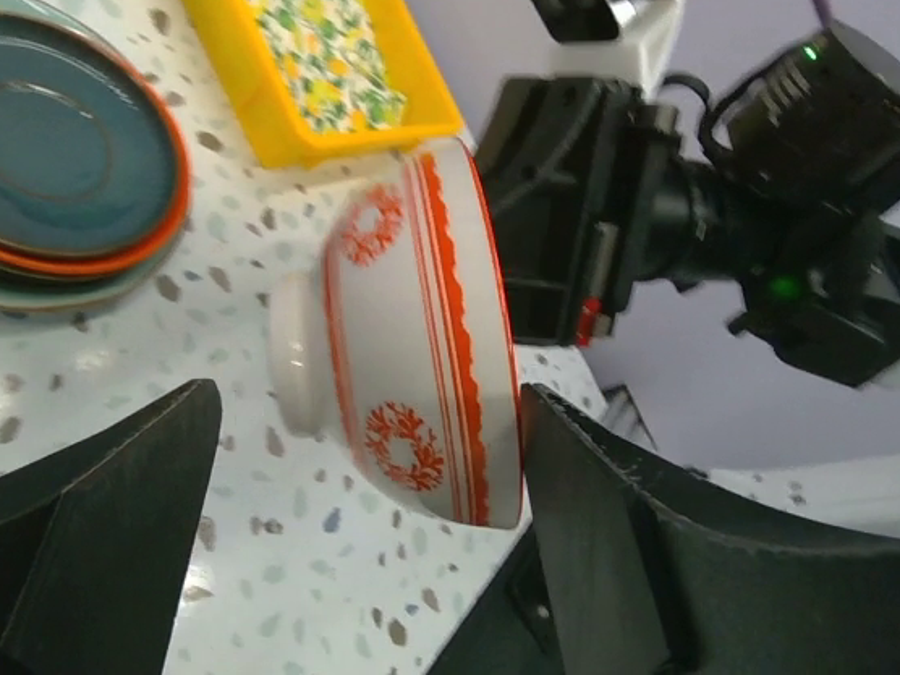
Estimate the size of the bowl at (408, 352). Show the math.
Physical size ≈ 8.0 cm
Edges: (363, 187), (416, 505)
Size in the image = √((416 − 363)² + (505 − 187)²) = 322 px
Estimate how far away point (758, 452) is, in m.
0.77
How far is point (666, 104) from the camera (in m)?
0.22
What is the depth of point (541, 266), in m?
0.24
